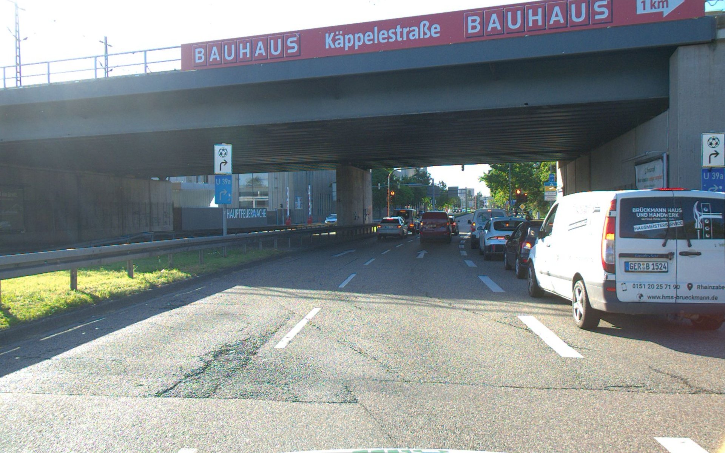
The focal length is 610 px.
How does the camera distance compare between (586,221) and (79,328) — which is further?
(586,221)

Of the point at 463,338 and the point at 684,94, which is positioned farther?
the point at 684,94

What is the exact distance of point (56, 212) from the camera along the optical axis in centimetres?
4171

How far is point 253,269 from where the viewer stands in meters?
16.0

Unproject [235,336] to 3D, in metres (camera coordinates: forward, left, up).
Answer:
(7.28, 1.59, -1.29)

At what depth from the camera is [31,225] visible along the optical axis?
1549 inches

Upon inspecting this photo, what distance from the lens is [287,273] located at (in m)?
14.7

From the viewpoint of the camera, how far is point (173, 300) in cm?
1021

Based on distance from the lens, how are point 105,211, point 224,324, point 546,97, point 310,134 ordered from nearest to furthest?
1. point 224,324
2. point 546,97
3. point 310,134
4. point 105,211

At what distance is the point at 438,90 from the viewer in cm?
2245

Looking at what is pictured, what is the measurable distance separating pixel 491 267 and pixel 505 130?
525 inches

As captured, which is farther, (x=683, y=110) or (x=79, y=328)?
(x=683, y=110)

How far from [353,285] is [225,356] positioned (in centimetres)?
627

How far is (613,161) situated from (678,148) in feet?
32.0

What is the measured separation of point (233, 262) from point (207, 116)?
37.2ft

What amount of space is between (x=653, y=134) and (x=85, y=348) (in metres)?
19.9

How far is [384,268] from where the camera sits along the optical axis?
16.4 metres

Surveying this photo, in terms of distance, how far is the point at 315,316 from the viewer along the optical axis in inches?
341

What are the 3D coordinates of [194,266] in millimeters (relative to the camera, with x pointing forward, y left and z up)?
(14373, 4108, -978)

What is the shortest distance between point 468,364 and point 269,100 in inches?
792

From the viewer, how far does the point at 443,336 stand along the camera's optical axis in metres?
7.45

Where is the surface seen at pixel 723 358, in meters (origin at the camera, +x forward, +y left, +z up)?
(6.37, -3.71, -1.35)

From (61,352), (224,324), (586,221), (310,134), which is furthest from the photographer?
(310,134)
